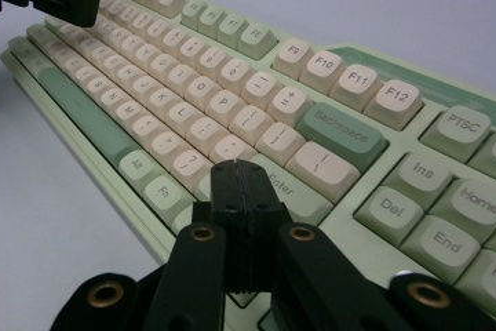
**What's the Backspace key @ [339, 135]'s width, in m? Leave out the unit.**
0.018

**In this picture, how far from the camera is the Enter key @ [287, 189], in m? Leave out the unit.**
0.127

